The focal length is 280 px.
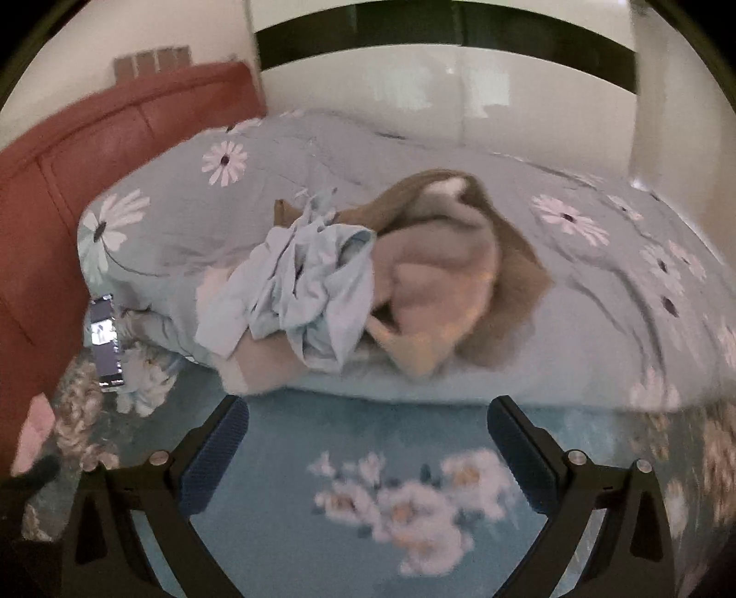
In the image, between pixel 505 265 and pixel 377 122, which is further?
pixel 377 122

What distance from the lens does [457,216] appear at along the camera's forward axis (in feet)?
0.988

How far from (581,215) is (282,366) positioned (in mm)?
729

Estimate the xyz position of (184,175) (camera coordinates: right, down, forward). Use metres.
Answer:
(-0.409, -0.305, 0.484)

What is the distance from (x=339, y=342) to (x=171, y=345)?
0.312 meters

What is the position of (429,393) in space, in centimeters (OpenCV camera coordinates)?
(6.8, 8.8, 29.2)

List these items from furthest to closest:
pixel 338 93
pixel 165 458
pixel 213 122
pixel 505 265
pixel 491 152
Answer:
1. pixel 338 93
2. pixel 491 152
3. pixel 213 122
4. pixel 505 265
5. pixel 165 458

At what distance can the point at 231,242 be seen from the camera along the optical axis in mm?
514

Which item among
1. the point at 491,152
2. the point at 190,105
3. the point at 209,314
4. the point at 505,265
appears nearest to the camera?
the point at 505,265

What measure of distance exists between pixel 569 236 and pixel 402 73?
1.091m

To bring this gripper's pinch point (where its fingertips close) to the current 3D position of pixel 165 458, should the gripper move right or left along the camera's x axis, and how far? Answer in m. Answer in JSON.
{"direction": "left", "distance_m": 0.062}

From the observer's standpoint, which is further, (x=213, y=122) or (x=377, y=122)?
(x=377, y=122)

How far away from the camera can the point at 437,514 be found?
0.696 ft

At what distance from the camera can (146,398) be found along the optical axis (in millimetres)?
340

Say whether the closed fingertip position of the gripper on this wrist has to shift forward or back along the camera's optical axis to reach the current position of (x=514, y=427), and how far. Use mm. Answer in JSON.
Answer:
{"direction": "back", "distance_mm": 46}

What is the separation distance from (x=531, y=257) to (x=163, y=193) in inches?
25.95

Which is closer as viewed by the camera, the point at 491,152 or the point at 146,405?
the point at 146,405

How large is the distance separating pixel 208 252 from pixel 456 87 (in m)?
1.255

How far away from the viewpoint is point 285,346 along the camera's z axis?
1.011 feet

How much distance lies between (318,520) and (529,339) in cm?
29.8

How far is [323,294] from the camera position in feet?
0.936

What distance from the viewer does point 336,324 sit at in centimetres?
27.2

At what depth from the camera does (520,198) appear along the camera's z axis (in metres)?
0.585

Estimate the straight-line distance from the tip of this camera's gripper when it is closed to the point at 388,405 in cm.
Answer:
19.2

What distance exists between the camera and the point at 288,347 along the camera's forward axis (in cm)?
30.7

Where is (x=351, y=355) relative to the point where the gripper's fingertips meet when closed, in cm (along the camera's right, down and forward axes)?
(-1.7, 0.9, 16.6)

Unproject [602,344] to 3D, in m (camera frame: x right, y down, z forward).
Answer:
(0.294, 0.041, 0.259)
